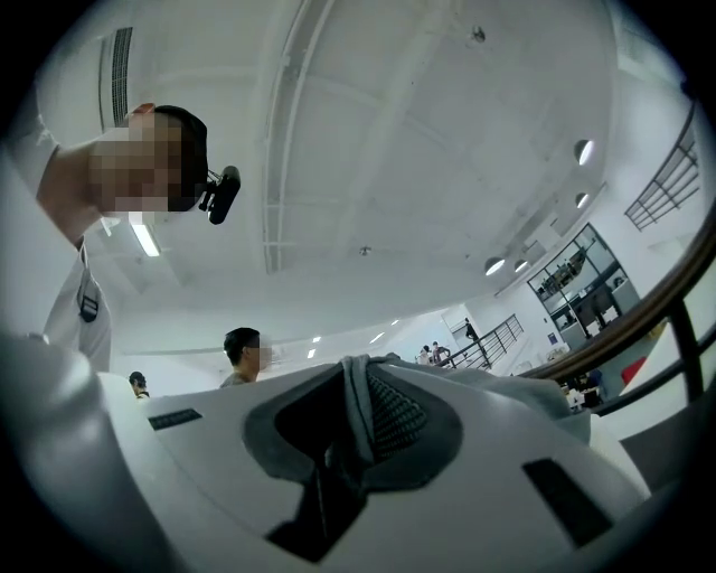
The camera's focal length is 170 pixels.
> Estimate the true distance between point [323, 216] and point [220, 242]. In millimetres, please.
Point [323, 216] and point [220, 242] sit about 1611 mm from each other.
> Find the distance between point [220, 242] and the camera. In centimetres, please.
Point [220, 242] is at a depth of 202.8 cm.
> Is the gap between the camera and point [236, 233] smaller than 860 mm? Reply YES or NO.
NO
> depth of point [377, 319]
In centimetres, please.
The range from the camera to point [377, 319] is 308.3 cm.
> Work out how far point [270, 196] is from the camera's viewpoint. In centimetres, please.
Point [270, 196] is at a depth of 182.4 cm.
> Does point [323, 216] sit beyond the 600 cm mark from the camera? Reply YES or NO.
NO
